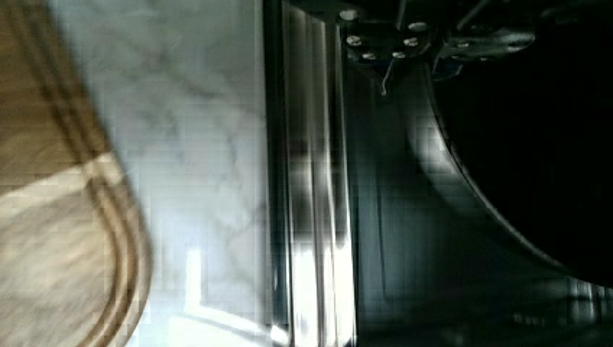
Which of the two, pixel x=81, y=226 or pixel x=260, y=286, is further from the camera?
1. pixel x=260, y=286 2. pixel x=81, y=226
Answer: 1
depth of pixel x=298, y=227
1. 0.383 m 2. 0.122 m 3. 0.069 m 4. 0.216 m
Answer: 4
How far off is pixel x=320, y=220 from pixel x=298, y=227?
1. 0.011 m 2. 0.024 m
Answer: 1
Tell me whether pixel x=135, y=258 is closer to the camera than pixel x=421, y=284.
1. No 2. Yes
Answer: 2
